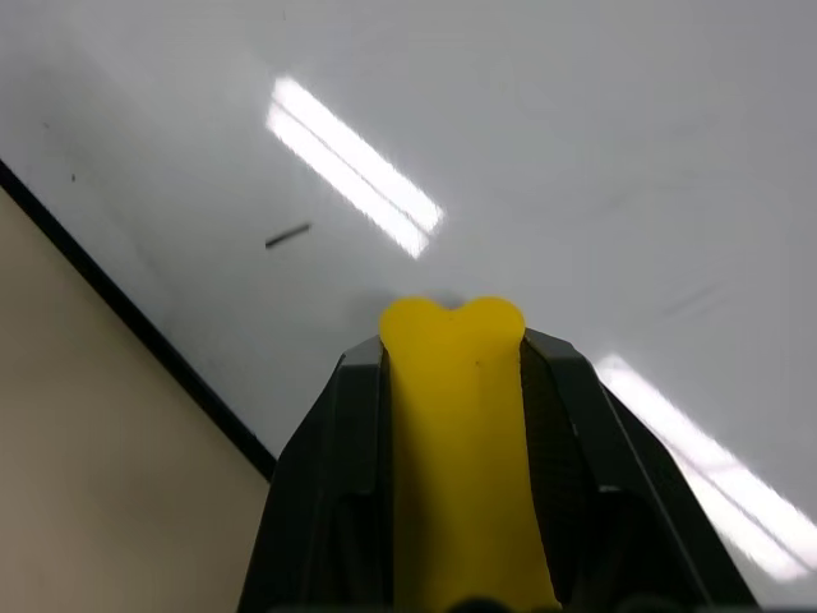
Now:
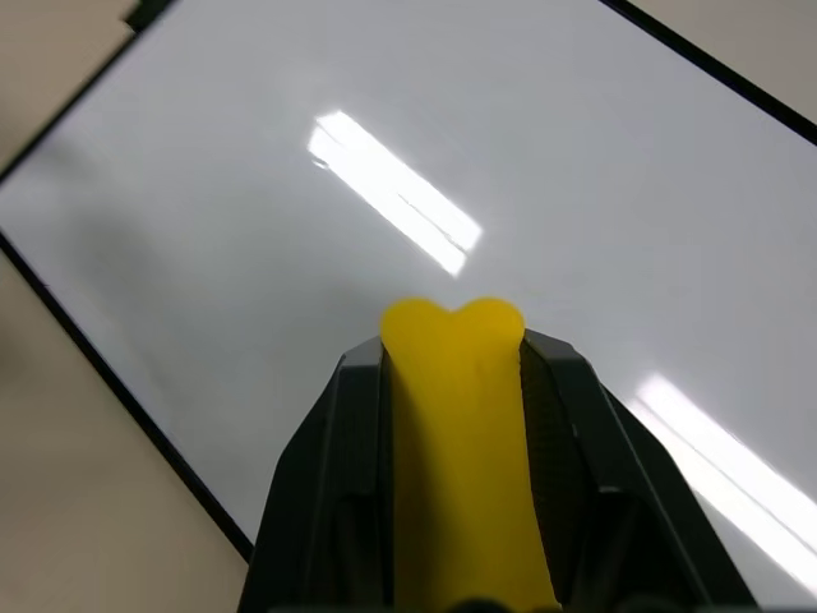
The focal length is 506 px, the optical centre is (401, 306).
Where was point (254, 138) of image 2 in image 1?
out of view
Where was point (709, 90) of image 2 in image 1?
out of view
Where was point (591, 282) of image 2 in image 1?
[691, 135]
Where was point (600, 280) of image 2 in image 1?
[702, 132]
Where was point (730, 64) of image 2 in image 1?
out of view
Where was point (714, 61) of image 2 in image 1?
out of view
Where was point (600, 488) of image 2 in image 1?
on the gripper
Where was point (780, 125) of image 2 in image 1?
out of view
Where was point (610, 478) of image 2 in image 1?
on the gripper
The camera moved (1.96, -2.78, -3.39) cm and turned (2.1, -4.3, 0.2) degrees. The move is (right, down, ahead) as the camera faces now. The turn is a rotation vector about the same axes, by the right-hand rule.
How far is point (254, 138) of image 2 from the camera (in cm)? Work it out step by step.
Same point in image 1: out of view, so can't triangulate
Estimated depth ≈ 16.2 cm
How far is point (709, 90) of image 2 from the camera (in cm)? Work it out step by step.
Same point in image 1: out of view, so can't triangulate
Estimated depth ≈ 14.9 cm
